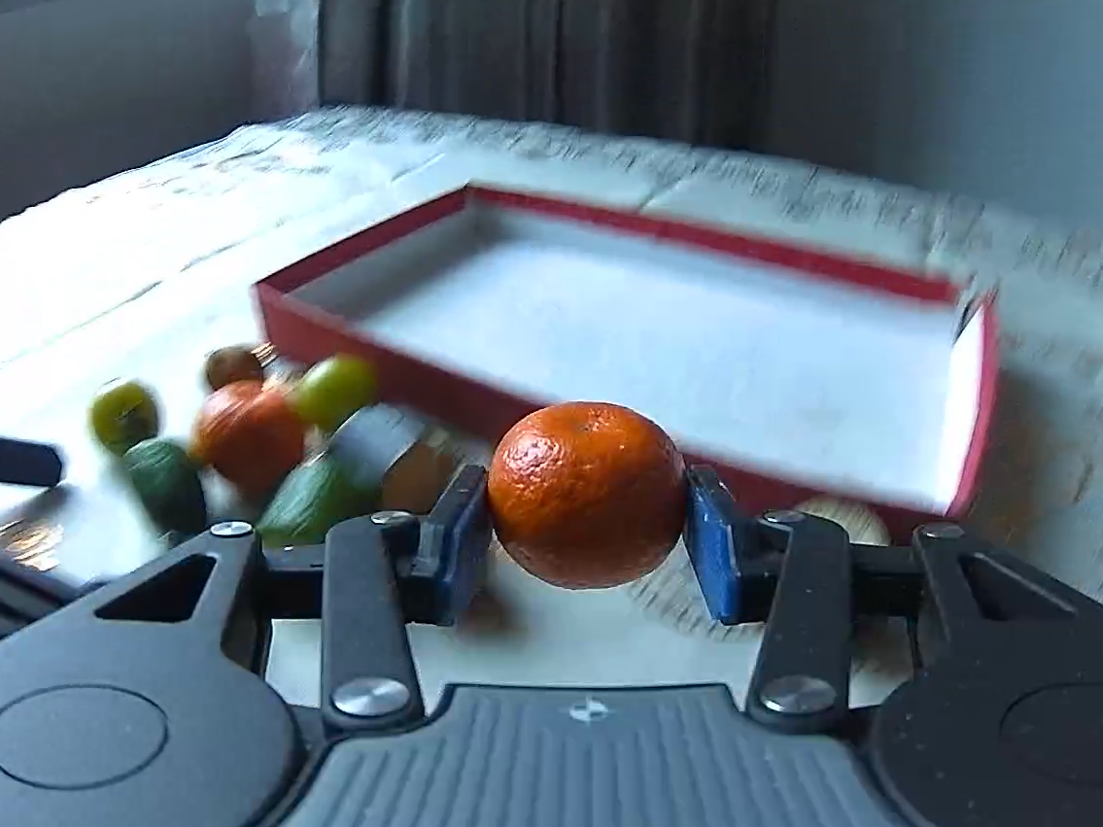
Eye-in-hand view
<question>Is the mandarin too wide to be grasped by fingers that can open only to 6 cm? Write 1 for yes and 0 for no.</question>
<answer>0</answer>
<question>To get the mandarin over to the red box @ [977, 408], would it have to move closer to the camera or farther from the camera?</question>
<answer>Farther.</answer>
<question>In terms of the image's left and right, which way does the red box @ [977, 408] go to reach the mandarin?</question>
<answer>Left.</answer>
